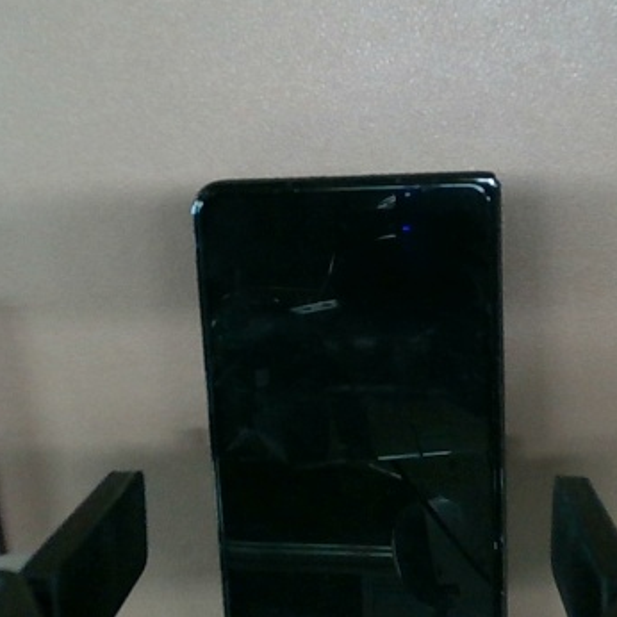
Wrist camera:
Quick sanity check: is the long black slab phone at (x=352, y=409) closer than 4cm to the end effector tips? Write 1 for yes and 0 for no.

1

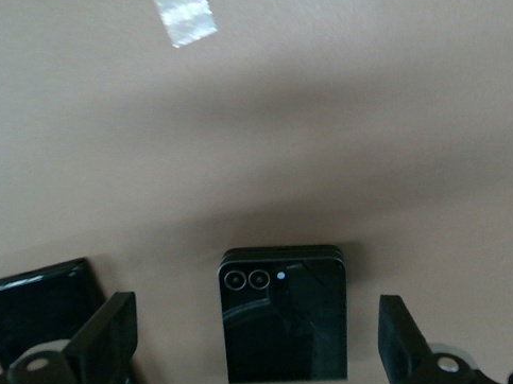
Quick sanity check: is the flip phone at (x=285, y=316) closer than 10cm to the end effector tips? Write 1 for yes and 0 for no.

1

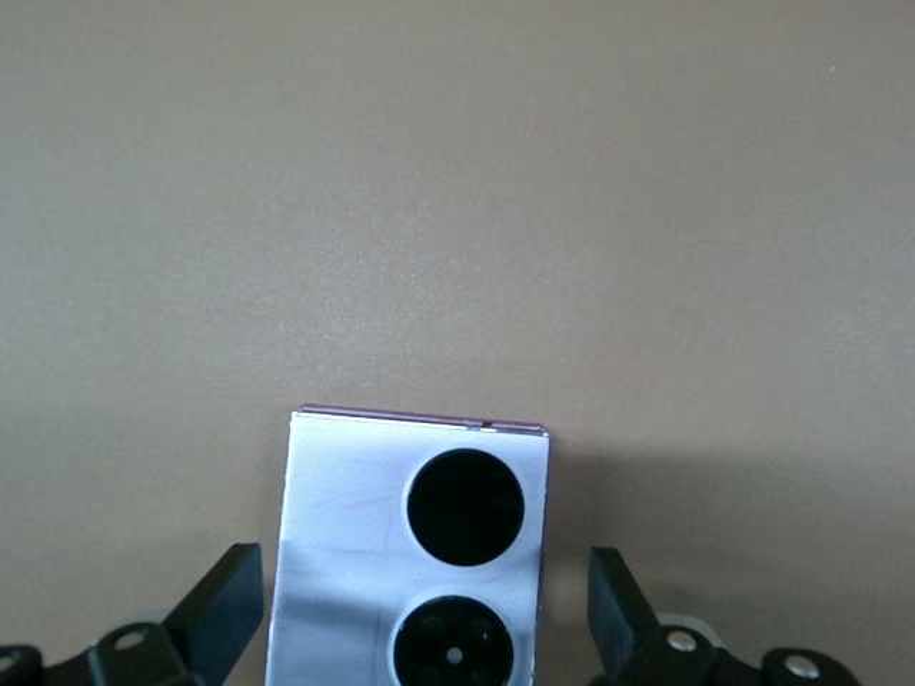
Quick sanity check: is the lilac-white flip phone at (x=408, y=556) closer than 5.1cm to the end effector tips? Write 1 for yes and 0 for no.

1

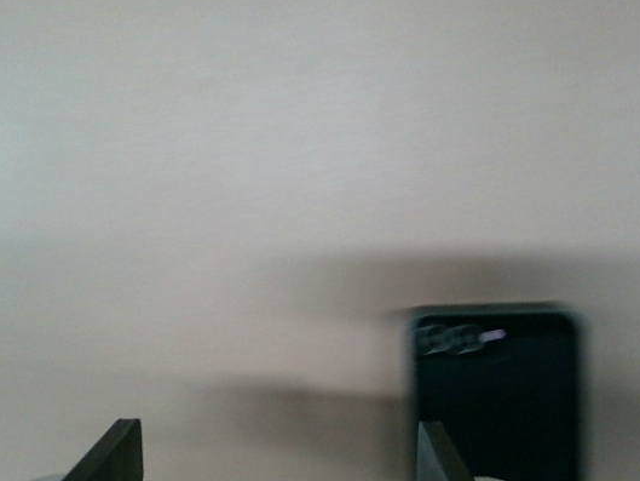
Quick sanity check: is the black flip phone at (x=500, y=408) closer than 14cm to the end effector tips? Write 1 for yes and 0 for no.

1

